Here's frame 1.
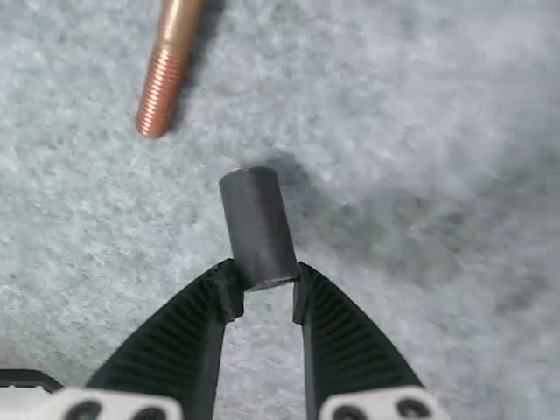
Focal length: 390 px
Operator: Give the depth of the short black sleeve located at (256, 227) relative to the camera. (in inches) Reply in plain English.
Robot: Roughly 4.4 inches.
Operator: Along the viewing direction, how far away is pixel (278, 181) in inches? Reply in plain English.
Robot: Roughly 5.1 inches.
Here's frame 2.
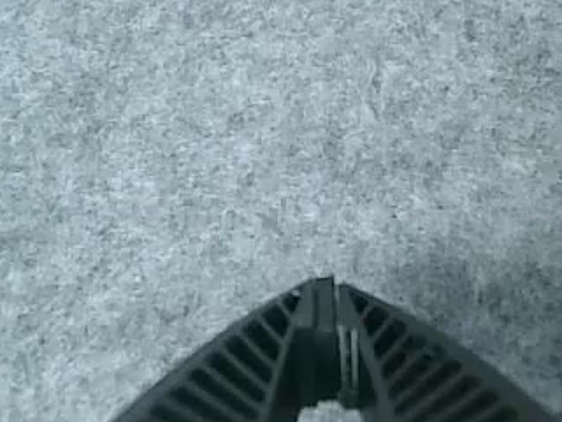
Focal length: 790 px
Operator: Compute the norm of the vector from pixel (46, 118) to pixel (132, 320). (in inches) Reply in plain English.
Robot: It comes to 2.4 inches.
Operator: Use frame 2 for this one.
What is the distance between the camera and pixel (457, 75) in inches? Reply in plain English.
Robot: Around 7.5 inches.
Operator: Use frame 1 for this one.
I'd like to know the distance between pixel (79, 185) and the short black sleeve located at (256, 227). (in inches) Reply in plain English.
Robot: That's roughly 2.7 inches.
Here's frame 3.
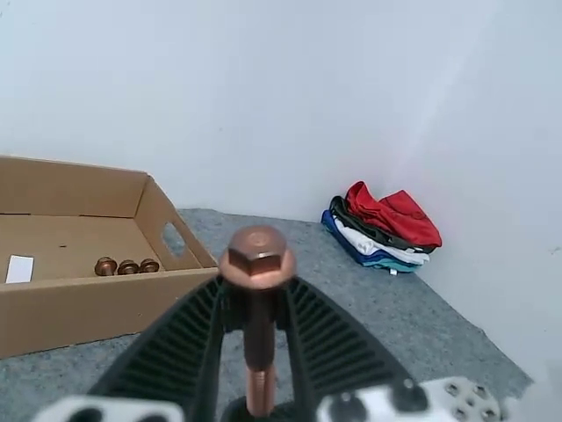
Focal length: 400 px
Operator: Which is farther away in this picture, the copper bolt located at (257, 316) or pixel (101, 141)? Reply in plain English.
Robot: Pixel (101, 141) lies farther out.
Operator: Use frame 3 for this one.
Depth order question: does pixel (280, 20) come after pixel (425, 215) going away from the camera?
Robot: no
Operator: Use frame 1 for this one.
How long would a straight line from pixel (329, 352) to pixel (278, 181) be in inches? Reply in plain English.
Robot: Approximately 2.3 inches.
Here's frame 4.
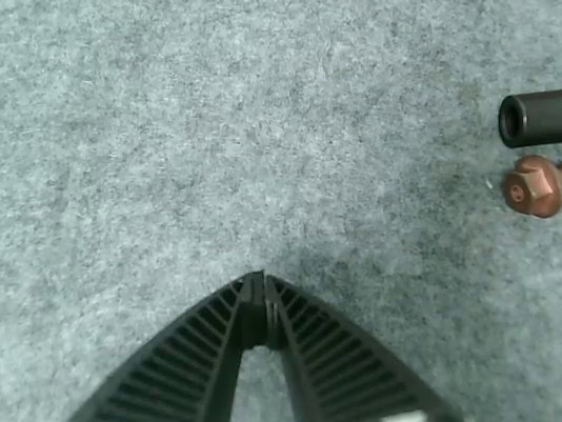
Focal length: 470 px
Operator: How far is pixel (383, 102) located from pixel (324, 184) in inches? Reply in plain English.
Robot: Best guess: 1.5 inches.
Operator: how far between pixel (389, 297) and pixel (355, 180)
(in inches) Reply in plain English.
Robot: 1.6 inches or so.
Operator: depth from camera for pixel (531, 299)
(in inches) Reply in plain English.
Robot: The camera is 6.0 inches from pixel (531, 299).
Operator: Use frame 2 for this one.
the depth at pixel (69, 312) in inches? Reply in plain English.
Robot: About 7.4 inches.
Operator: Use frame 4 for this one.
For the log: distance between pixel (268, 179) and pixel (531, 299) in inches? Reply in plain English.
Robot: About 3.8 inches.
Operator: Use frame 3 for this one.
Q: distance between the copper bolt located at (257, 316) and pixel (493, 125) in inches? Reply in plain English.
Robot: That's roughly 27.9 inches.
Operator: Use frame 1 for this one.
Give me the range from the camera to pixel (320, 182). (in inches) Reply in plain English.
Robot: That's 5.1 inches.
